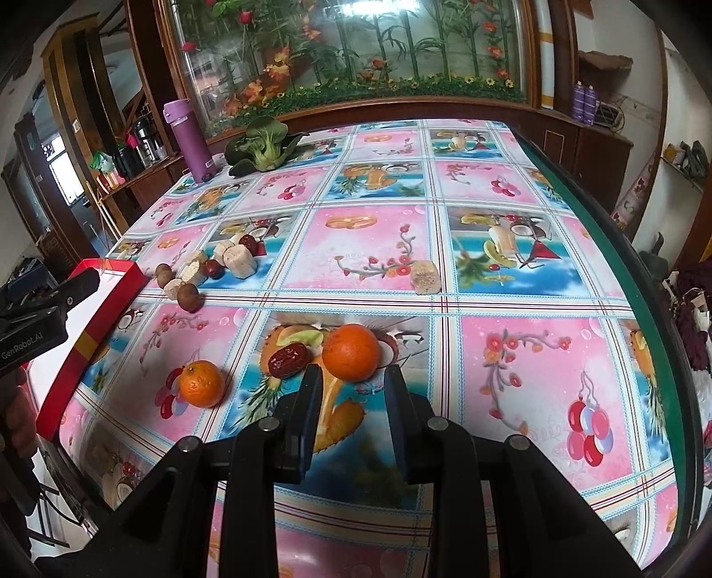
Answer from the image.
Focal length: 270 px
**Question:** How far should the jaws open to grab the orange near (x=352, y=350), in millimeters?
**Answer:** 33

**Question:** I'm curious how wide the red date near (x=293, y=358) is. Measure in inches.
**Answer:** 0.7

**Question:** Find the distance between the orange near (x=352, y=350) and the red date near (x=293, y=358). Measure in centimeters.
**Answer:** 4.2

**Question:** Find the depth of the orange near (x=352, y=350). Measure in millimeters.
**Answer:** 146

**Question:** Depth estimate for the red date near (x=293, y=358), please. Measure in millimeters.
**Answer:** 164

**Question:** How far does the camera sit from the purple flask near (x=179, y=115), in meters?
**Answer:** 0.399

